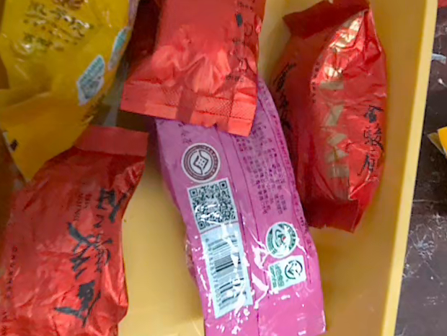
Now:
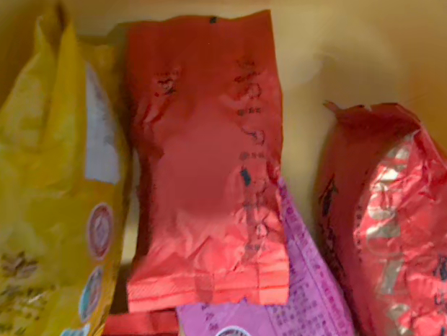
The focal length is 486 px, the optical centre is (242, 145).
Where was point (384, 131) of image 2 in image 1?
[338, 18]
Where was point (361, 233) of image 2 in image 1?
[317, 82]
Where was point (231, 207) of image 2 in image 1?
[224, 39]
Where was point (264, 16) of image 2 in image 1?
out of view
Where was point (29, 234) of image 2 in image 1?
out of view
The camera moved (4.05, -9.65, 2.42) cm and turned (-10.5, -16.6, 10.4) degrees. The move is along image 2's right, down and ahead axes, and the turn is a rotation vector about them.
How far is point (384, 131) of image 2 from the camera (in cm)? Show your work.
In image 1: (338, 18)
Lens distortion: small, but non-square pixels can throw off triangulation
Depth ≈ 15.6 cm
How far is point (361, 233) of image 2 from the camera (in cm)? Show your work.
In image 1: (317, 82)
Lens distortion: small, but non-square pixels can throw off triangulation
Depth ≈ 15.5 cm
